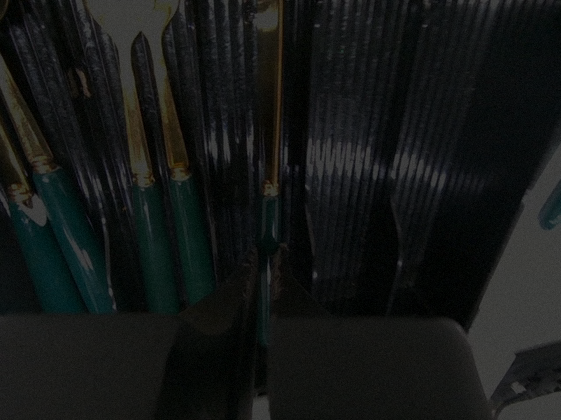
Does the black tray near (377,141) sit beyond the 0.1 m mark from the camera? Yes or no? Yes.
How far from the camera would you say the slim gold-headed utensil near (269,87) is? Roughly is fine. Around 0.14 m.
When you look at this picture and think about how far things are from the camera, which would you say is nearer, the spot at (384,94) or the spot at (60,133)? The spot at (60,133).
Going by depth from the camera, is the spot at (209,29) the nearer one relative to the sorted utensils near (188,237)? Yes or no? Yes.
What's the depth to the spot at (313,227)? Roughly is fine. Around 0.18 m.
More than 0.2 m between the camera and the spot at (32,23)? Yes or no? No.
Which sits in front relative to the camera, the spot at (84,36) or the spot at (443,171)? The spot at (84,36).
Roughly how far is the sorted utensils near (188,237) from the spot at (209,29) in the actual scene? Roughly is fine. Around 0.08 m.
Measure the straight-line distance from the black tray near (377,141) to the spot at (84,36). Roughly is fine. Around 0.12 m.
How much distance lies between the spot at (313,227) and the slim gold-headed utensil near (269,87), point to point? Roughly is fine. Around 0.07 m.
